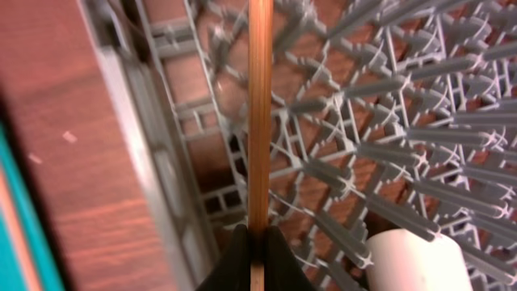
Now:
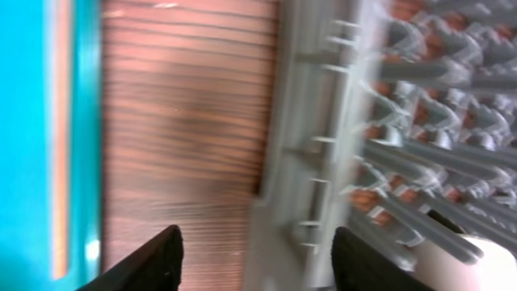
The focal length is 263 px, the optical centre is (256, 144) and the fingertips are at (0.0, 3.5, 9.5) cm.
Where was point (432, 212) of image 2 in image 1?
[368, 215]
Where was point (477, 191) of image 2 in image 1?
[411, 176]
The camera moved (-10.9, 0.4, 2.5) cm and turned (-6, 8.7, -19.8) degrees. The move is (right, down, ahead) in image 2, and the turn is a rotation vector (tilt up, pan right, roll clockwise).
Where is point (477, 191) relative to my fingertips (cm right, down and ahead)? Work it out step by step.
Same point in image 1: (411, 176)
Lens distortion: small
With the camera's turn undone = (411, 176) rotated by (6, -8.7, 19.8) degrees = (347, 187)
Disparity in x = 347 - 477 = -130 px
Pixels from centre = 347 - 256 = 91 px
Depth = (focal length · move right - pixels from centre · move ahead) / disparity = (263 · (-10.9) - 91 · 2.5) / (-130) = (-2866.7 - 227.5) / (-130) = -3094.2 / (-130) = 23.8 cm
Right of the camera ≈ 20.3 cm
Down from the camera ≈ 4.4 cm
From the fingertips = (right, down, depth) - fingertips = (20.3, 4.4, 23.8) - (0.0, 3.5, 9.5) = (20.3, 0.9, 14.3) cm
Between the fingers? no
